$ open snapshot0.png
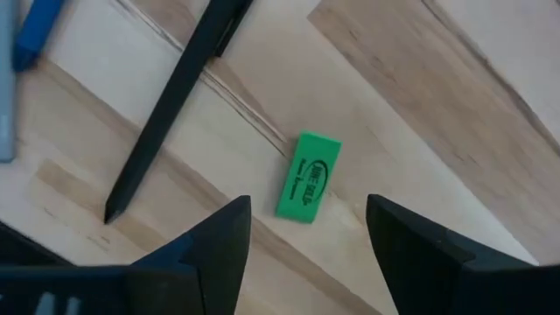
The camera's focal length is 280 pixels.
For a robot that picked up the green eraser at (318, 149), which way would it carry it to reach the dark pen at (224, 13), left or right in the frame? left
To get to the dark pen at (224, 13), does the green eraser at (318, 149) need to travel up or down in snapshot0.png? up
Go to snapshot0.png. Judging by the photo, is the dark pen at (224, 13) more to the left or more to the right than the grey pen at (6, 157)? right
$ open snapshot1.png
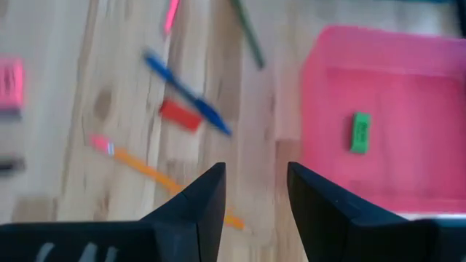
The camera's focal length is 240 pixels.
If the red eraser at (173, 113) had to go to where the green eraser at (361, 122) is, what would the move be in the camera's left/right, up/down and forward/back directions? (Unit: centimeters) right 22.4, then down 1.0, then forward 2.3
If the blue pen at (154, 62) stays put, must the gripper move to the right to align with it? no
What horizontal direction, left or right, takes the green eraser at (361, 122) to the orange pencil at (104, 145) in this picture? left
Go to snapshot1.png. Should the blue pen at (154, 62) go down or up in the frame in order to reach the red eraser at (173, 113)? down
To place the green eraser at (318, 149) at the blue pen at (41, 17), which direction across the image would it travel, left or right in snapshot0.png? left
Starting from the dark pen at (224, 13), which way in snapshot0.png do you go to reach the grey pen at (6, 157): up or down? down
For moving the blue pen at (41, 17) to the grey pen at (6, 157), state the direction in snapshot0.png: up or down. down
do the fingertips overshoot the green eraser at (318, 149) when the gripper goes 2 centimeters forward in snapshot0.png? no
